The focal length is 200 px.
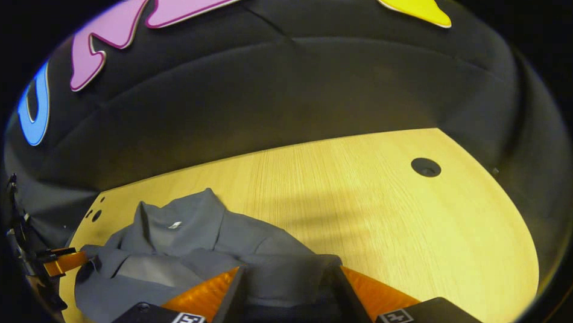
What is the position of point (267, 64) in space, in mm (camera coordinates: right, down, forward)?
(-26, -162, 250)

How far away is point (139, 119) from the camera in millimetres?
277

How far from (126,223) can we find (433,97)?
0.728 meters

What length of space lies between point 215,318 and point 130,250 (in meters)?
0.313

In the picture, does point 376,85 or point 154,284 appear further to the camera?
point 376,85

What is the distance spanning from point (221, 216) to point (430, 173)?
33.5 cm

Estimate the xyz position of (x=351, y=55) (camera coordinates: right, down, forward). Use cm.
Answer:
(9.8, -18.9, 24.2)

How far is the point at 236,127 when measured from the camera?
13.39 inches

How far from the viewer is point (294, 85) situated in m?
0.284

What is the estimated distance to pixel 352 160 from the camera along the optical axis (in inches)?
12.28

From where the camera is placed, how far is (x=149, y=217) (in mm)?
294

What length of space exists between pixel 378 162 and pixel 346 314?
0.881ft

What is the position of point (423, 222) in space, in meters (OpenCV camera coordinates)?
(0.167, 0.075, 0.178)

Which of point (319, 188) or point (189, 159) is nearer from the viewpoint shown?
point (319, 188)

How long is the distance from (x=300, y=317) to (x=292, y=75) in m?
0.335

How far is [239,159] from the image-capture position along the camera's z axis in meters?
0.384

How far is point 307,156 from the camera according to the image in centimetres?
34.7

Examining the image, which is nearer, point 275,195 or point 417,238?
point 417,238

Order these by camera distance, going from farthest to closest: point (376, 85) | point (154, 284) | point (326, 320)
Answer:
point (376, 85) > point (154, 284) > point (326, 320)

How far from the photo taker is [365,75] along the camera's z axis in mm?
269

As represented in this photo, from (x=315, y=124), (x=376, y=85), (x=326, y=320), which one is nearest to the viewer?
(x=326, y=320)

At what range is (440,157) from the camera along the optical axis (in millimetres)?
265

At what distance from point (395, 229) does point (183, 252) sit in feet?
0.937
